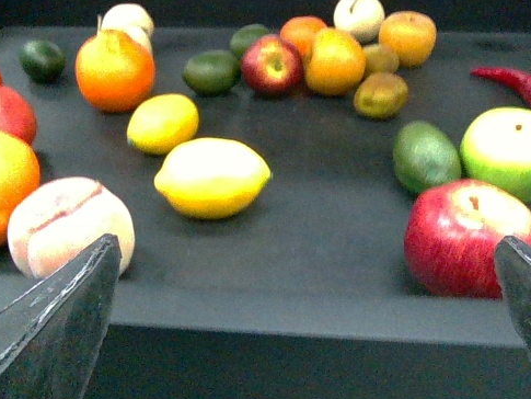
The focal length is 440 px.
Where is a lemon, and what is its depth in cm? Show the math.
Position in the image: (211, 177)
Opposite edges: (177, 211), (244, 144)
Apparent size = √((244 − 177)² + (211 − 144)²) = 95 px
Real size ≈ 8.3 cm
Distance from the camera = focal length × real size / apparent size = 440 × 8.3 / 95 = 38.4 cm
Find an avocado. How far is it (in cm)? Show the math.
Position in the image: (427, 156)
Opposite edges: (393, 166), (452, 143)
Apparent size = √((452 − 393)² + (166 − 143)²) = 63 px
Real size ≈ 5.6 cm
Distance from the camera = focal length × real size / apparent size = 440 × 5.6 / 63 = 39.1 cm
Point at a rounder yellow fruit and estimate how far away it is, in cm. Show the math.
Position in the image: (161, 122)
Opposite edges: (129, 143), (194, 104)
Apparent size = √((194 − 129)² + (143 − 104)²) = 76 px
Real size ≈ 8.4 cm
Distance from the camera = focal length × real size / apparent size = 440 × 8.4 / 76 = 48.6 cm
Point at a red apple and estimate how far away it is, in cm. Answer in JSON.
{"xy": [471, 236], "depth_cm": 25.2}
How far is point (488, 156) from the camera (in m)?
0.372
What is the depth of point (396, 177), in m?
0.431
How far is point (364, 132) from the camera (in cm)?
51.7
